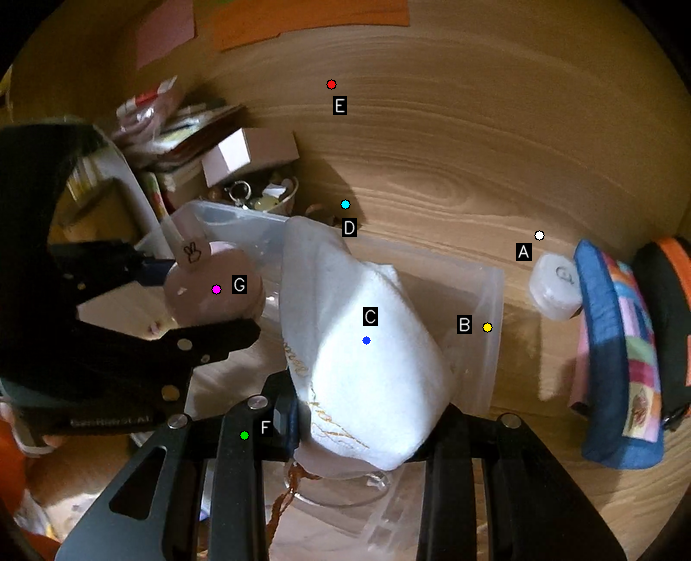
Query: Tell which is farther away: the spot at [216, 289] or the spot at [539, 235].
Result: The spot at [539, 235], by depth.
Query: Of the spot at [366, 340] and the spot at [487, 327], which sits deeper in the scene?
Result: The spot at [487, 327] lies farther out.
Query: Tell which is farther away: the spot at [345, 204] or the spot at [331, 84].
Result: Farther: the spot at [345, 204]
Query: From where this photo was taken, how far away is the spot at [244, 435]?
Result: Around 6.2 centimeters.
